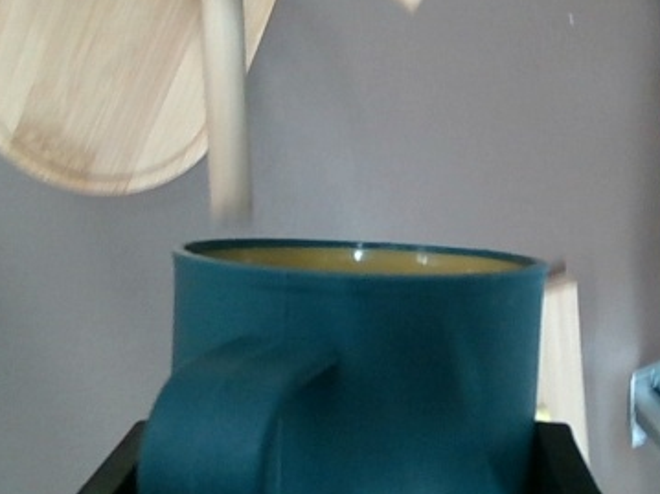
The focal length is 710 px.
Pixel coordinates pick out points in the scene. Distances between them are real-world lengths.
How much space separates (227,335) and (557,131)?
39.2 cm

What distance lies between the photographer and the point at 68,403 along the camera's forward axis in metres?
0.475

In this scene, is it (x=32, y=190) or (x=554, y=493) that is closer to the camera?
(x=554, y=493)

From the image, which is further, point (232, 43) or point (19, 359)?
point (19, 359)

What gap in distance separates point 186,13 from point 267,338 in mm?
299

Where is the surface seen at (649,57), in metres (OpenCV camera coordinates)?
(0.213, -0.126, 0.451)

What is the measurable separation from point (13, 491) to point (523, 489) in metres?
0.449

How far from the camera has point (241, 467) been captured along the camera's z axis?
96 mm

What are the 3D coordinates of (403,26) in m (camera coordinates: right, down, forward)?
(0.043, -0.129, 0.409)

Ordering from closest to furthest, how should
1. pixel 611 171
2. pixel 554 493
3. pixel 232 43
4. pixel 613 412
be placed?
pixel 554 493 → pixel 232 43 → pixel 611 171 → pixel 613 412

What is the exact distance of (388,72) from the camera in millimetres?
420

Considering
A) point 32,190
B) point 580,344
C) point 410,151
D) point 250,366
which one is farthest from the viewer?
point 580,344

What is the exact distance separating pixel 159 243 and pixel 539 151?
0.252 m

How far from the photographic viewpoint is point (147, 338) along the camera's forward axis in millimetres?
467

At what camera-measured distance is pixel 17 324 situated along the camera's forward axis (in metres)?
0.443

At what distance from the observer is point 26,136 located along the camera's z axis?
1.268ft

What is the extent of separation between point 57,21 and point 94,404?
24.5cm

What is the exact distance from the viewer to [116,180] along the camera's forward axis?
0.407 meters

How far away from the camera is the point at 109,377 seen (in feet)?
1.553

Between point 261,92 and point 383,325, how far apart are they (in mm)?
317

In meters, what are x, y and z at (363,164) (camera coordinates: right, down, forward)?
(0.021, -0.052, 0.443)

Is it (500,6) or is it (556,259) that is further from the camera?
(556,259)

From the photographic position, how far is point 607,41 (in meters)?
0.439
